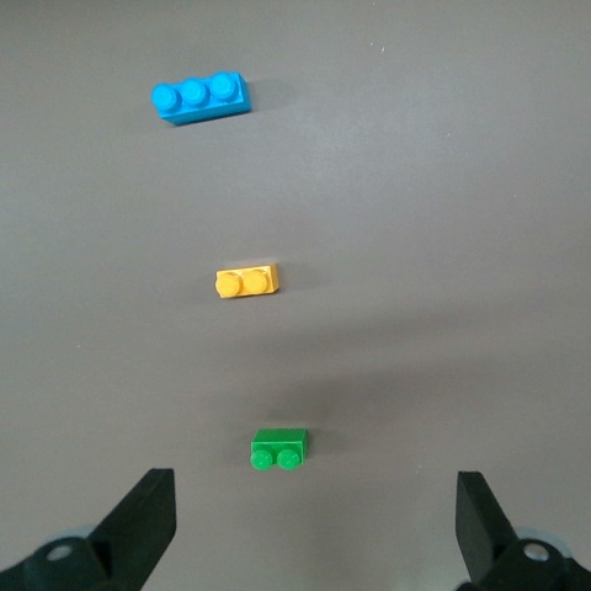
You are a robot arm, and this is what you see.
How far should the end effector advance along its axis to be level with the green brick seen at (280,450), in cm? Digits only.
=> 39.9
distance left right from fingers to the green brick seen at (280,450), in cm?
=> 7.3 left
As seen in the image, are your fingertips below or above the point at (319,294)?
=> below
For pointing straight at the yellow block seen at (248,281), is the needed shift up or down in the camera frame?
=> up
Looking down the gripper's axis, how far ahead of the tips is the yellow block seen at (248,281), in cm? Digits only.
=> 37.8
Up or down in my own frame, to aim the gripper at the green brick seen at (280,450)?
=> down
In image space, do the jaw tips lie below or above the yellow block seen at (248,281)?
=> below
